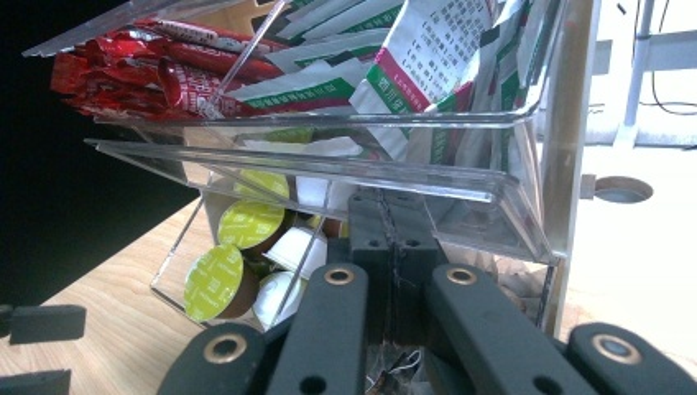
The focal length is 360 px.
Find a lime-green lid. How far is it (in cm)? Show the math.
Position in the image: (214, 278)
Edges: (191, 318), (234, 246)
Span in the image = sqrt((234 - 191)**2 + (318 - 246)**2) = 84 px
Actual span ~ 5.3 cm
Distance from the camera = focal length * actual span / span in the image = 360 * 5.3 / 84 = 22.7 cm
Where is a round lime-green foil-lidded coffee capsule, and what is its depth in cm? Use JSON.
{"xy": [252, 218], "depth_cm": 26.6}
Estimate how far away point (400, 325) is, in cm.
8.2
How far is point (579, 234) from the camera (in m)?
0.312
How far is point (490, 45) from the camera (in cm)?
10.4
